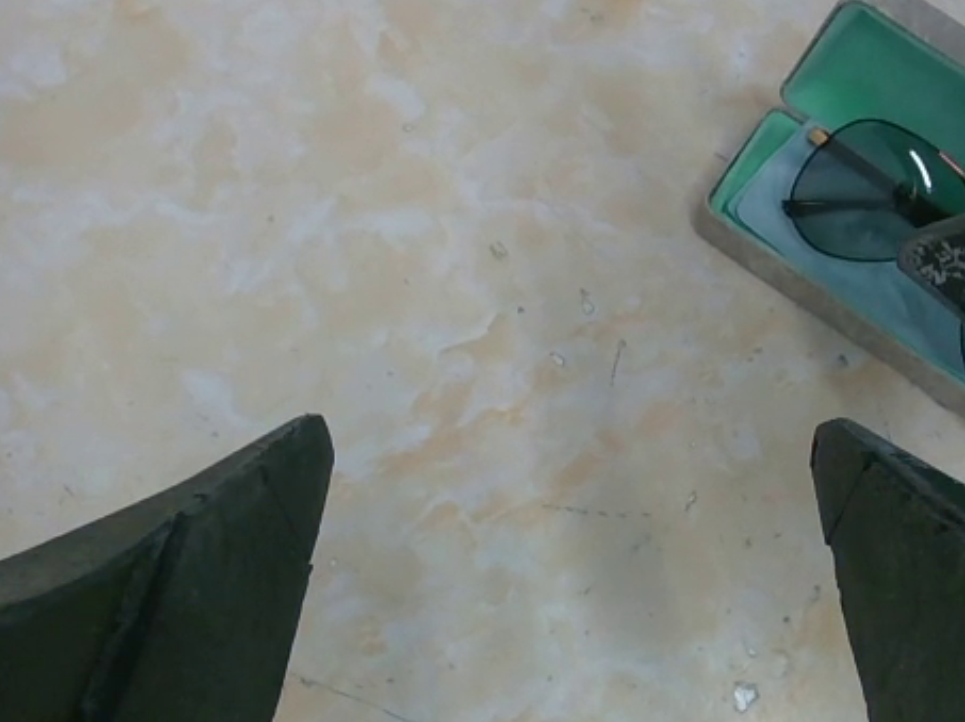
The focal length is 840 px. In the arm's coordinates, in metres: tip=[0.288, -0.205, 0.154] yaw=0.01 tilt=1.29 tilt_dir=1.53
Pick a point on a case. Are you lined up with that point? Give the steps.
Case: pixel (767, 256)
Going straight down, the gripper lands at: (498, 559)
Error right in the image: about 0.095 m
Error up in the image: about 0.112 m
Image right, in the arm's axes = (cos(yaw), sin(yaw)) = (cos(0.01), sin(0.01)) = (1.000, 0.010)
Image up, in the arm's axes = (-sin(yaw), cos(yaw)) = (-0.010, 1.000)
Move = error right * image right + error up * image up = 0.095 * (1.000, 0.010) + 0.112 * (-0.010, 1.000) = (0.094, 0.113) m
New position = tip + move = (0.288, -0.205) + (0.094, 0.113) = (0.382, -0.092) m
Length of the move = sqrt(0.094^2 + 0.113^2) = 0.147 m
Lined up (within 0.02 m)? 0.147 >= 0.02, so no
